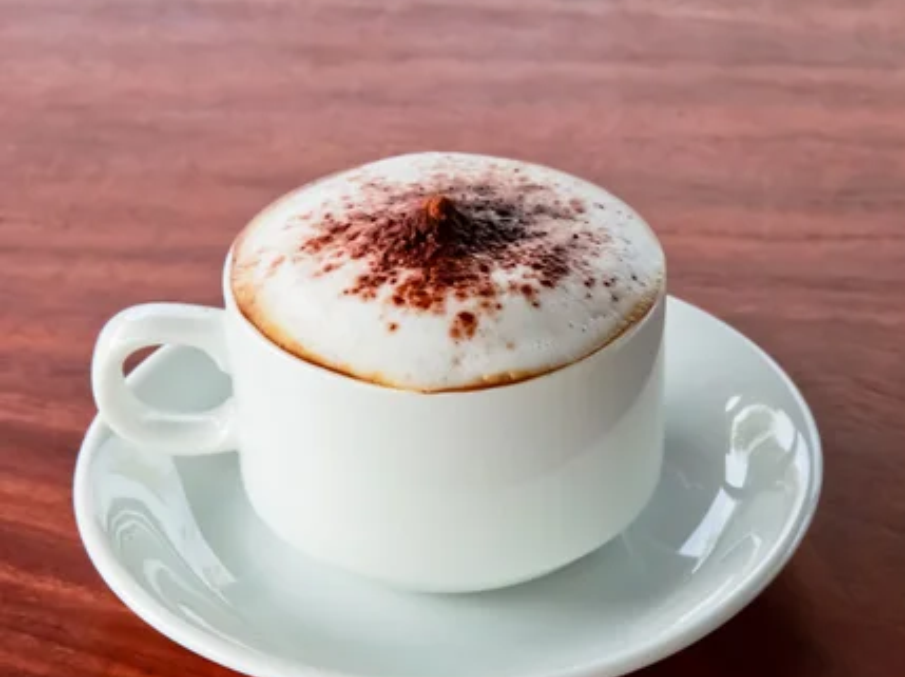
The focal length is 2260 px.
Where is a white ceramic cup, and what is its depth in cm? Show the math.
Position in the image: (410, 450)
Opposite edges: (98, 403), (655, 484)
Apparent size = √((655 - 98)² + (484 - 403)²) = 563 px
True size ≈ 10.9 cm
Depth = focal length × true size / apparent size = 2260 × 10.9 / 563 = 43.8 cm
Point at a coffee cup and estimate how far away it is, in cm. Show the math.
Position in the image: (427, 370)
Opposite edges: (93, 374), (659, 365)
Apparent size = √((659 - 93)² + (374 - 365)²) = 566 px
True size ≈ 10.9 cm
Depth = focal length × true size / apparent size = 2260 × 10.9 / 566 = 43.5 cm
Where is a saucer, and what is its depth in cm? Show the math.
Position in the image: (460, 635)
Opposite edges: (106, 578), (809, 515)
Apparent size = √((809 - 106)² + (578 - 515)²) = 706 px
True size ≈ 14.3 cm
Depth = focal length × true size / apparent size = 2260 × 14.3 / 706 = 45.8 cm
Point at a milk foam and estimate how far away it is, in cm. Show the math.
Position in the image: (456, 294)
Opposite edges: (233, 277), (663, 268)
Apparent size = √((663 - 233)² + (277 - 268)²) = 430 px
True size ≈ 8.2 cm
Depth = focal length × true size / apparent size = 2260 × 8.2 / 430 = 43.1 cm
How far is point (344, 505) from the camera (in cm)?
44.0
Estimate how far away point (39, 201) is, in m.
0.599
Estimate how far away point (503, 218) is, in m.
0.450
